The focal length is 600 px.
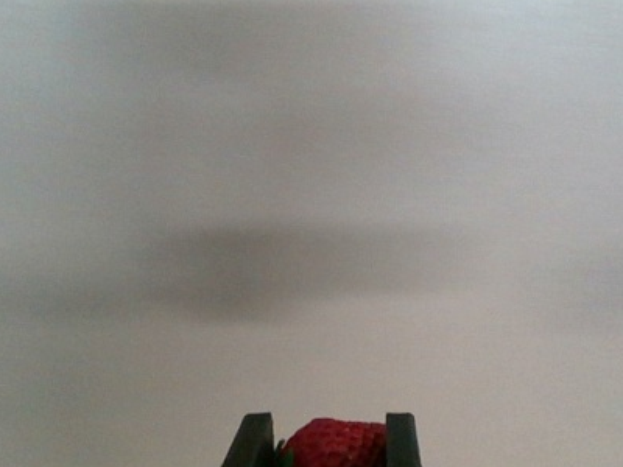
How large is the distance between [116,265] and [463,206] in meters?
0.167

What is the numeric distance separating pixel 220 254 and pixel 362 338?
8.0cm

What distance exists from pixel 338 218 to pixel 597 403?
164 mm

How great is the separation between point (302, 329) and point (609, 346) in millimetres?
151

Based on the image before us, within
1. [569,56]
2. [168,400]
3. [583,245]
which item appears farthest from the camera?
[168,400]

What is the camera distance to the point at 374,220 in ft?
0.901

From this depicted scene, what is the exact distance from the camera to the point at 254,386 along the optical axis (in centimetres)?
31.5

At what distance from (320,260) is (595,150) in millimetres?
133

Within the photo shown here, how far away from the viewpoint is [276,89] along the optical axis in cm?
25.9

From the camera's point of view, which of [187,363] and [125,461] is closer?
[187,363]

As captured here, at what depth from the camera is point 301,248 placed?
28.4 cm

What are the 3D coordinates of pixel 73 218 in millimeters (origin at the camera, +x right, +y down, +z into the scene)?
(-110, -7, 293)

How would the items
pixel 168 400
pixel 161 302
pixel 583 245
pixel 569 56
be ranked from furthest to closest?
pixel 168 400, pixel 161 302, pixel 583 245, pixel 569 56

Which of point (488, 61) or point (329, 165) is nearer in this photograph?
point (488, 61)

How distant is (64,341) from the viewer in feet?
1.044

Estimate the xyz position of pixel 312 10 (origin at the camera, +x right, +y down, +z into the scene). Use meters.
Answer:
(0.001, -0.091, 0.245)

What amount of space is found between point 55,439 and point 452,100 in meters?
0.277

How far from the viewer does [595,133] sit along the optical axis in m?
0.248

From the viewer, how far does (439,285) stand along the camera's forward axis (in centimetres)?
28.2

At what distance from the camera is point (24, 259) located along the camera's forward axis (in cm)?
30.4

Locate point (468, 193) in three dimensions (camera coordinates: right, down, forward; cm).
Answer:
(7.0, -1.8, 26.5)

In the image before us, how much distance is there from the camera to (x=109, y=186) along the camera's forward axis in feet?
0.933

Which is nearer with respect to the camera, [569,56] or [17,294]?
[569,56]
